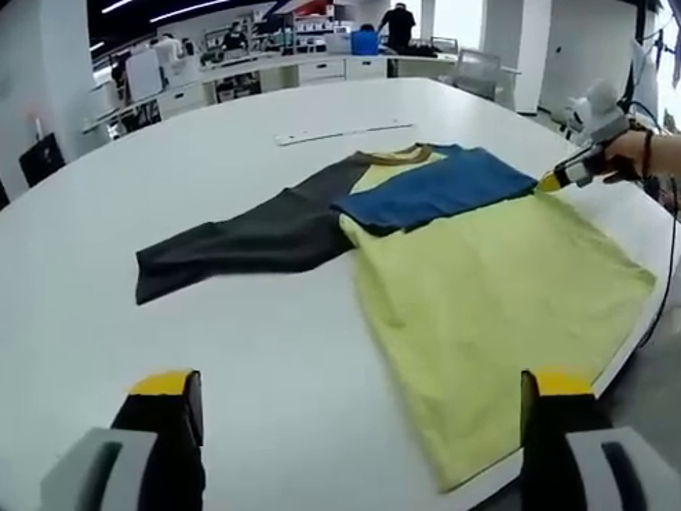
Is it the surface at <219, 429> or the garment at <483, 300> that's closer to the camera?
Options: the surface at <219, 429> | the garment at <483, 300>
the surface at <219, 429>
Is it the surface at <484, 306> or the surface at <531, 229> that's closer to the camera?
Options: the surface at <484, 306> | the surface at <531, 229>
the surface at <484, 306>
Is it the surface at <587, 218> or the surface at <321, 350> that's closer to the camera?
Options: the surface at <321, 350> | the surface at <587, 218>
the surface at <321, 350>
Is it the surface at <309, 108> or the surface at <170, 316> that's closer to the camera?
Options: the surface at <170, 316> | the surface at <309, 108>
the surface at <170, 316>
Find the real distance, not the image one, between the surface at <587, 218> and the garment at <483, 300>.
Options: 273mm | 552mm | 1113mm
273mm
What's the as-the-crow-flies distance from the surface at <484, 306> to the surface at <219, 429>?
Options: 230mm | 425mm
230mm
